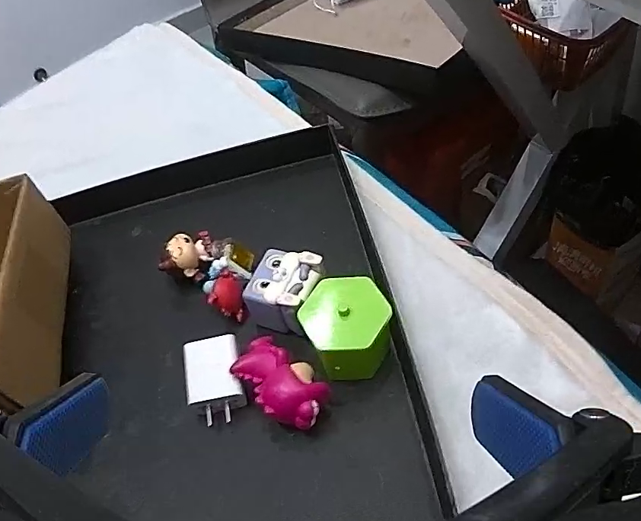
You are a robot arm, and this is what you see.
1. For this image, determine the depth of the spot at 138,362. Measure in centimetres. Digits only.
39.4
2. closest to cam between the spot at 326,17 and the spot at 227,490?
spot at 227,490
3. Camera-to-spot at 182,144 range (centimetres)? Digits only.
55.8
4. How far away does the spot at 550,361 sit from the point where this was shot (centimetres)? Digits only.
33.6
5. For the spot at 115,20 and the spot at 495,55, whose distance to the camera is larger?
spot at 115,20
